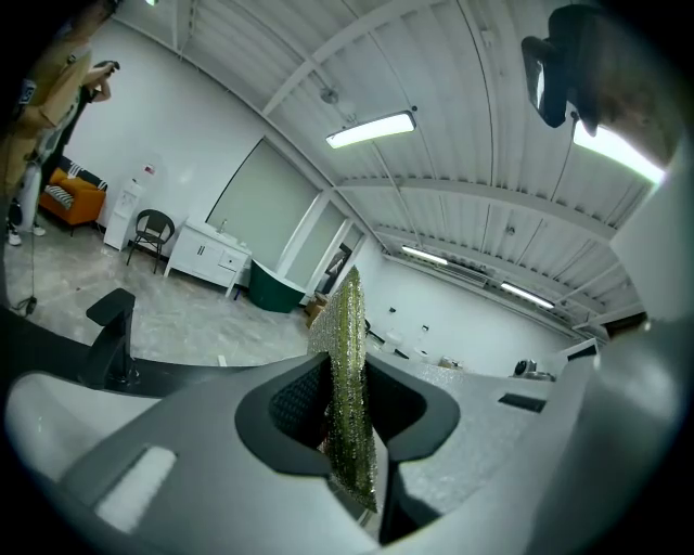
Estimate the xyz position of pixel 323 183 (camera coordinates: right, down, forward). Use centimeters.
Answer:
(-44.5, -193.6, 324.2)

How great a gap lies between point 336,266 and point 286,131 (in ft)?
11.56

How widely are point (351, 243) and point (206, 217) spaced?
11.837ft

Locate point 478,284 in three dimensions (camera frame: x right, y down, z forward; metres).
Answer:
(3.308, 0.275, 3.353)

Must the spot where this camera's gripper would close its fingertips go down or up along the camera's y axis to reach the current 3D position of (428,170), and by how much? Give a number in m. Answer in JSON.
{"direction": "up", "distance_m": 1.445}

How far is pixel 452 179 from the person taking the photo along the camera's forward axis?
172.8 cm

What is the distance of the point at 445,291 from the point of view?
423.0 centimetres

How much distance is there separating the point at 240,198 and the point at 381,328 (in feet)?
16.21

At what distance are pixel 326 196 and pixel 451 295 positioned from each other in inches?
164.28

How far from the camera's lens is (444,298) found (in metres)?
4.19

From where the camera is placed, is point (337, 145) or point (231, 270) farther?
point (231, 270)

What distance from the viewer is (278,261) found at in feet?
10.76

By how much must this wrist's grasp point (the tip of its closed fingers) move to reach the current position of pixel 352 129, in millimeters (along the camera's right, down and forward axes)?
(86, -1627, 1328)

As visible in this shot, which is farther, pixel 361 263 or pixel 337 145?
pixel 361 263

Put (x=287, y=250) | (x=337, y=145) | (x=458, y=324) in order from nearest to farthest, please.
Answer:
(x=337, y=145) → (x=287, y=250) → (x=458, y=324)

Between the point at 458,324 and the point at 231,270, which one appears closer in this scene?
the point at 231,270

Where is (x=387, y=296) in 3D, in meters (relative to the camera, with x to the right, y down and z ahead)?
(1.415, 0.756, 5.205)

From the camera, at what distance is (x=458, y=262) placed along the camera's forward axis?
12.066 feet

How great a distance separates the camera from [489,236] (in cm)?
220.2

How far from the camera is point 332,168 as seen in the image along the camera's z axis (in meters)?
2.96

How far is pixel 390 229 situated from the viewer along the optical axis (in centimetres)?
420.8

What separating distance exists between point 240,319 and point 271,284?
2.554 ft

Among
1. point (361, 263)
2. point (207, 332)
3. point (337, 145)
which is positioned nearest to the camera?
point (207, 332)

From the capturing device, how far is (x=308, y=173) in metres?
2.96

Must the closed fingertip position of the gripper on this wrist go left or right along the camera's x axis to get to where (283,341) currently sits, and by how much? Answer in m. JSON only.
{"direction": "left", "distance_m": 0.838}

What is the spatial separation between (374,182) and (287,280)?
8.613 feet

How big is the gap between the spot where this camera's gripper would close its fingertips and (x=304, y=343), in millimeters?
2558
